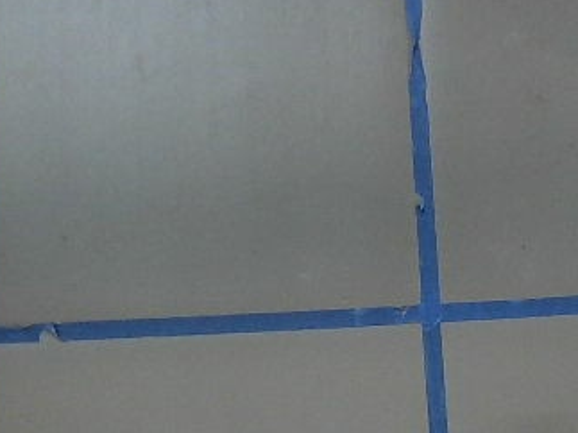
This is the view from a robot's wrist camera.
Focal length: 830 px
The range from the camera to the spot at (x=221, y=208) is 45.4cm.
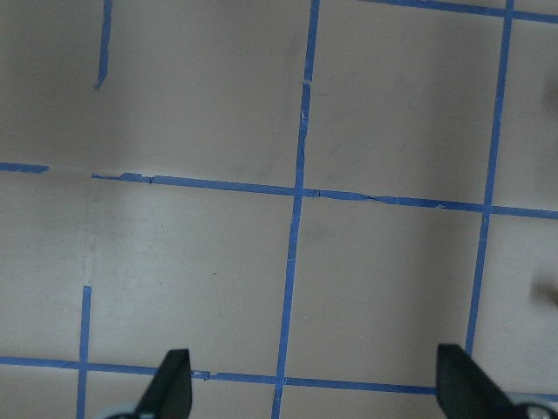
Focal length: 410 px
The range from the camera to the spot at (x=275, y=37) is 47.6cm.
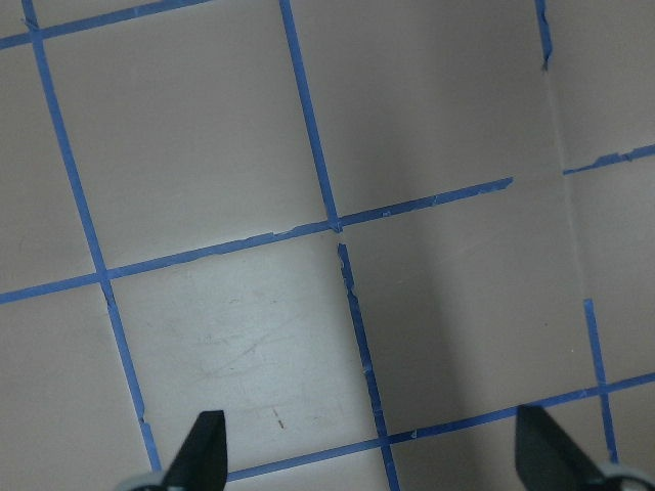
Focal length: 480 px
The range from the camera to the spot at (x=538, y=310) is 50.3cm.
